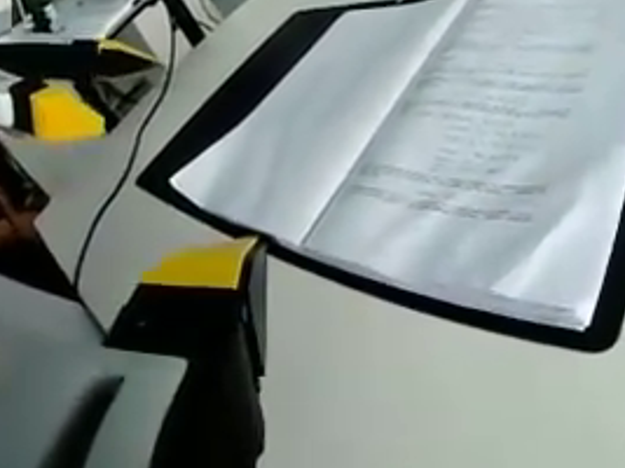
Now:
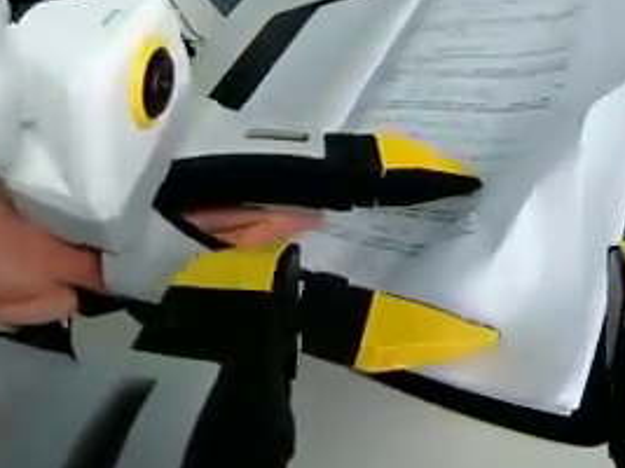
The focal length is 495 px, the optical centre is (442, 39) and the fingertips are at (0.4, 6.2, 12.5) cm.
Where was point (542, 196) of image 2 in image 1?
[562, 179]
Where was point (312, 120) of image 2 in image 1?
[356, 106]
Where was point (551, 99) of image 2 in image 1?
[571, 110]
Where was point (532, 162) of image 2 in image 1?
[554, 155]
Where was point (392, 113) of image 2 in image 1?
[434, 108]
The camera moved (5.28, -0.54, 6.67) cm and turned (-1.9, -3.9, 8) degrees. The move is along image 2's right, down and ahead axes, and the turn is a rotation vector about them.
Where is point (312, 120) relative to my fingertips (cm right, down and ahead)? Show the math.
In image 1: (356, 106)
Lens distortion: small
Without the rotation = (356, 106) rotated by (1.9, 3.9, -8) degrees = (399, 98)
Parallax in x = 399 - 312 = 87 px
Pixels from centre = 399 - 442 = -43 px
Depth = (focal length * move right - pixels from centre * move ahead) / parallax = (495 * 5.28 - (-43) * 6.67) / 87 = (2613.6 - (-286.81)) / 87 = 2900.41 / 87 = 33.3 cm
Right of the camera: about -9.1 cm
Down from the camera: about 5.7 cm
From the fingertips = (right, down, depth) - fingertips = (-9.1, 5.7, 33.3) - (0.4, 6.2, 12.5) = (-9.5, -0.5, 20.8) cm
Between the fingers? no
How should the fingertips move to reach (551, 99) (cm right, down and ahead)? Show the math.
In image 1: (571, 110)
Lens distortion: small
Without the rotation = (571, 110) rotated by (1.9, 3.9, -8) degrees = (615, 73)
Parallax in x = 615 - 551 = 64 px
Pixels from centre = 615 - 442 = 173 px
Depth = (focal length * move right - pixels from centre * move ahead) / parallax = (495 * 5.28 - 173 * 6.67) / 64 = (2613.6 - 1153.91) / 64 = 1459.69 / 64 = 22.8 cm
Right of the camera = (x - centre x) * depth / focal length = (551 - 442) * 22.8 / 495 = 5.0 cm
Down from the camera = (y - centre y) * depth / focal length = (99 - 39) * 22.8 / 495 = 2.8 cm
From the fingertips = (right, down, depth) - fingertips = (5.0, 2.8, 22.8) - (0.4, 6.2, 12.5) = (4.6, -3.4, 10.3) cm
Between the fingers? no
